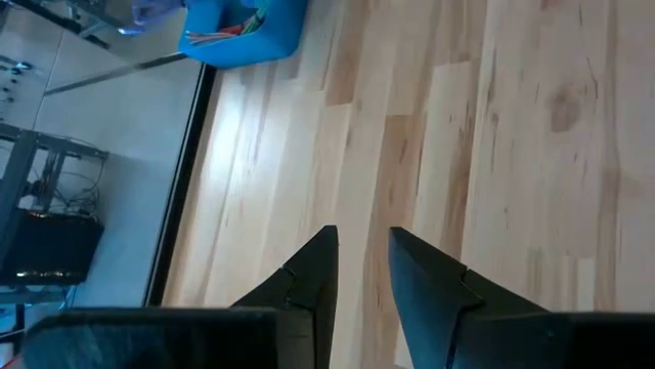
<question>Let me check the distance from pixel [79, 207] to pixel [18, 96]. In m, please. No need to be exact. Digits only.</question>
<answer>1.9</answer>
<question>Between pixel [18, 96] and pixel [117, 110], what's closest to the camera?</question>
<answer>pixel [117, 110]</answer>
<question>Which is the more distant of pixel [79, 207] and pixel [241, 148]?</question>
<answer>pixel [79, 207]</answer>
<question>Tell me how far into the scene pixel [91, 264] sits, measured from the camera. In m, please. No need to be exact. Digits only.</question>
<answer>2.4</answer>
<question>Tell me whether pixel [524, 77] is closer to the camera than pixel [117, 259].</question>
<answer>yes</answer>
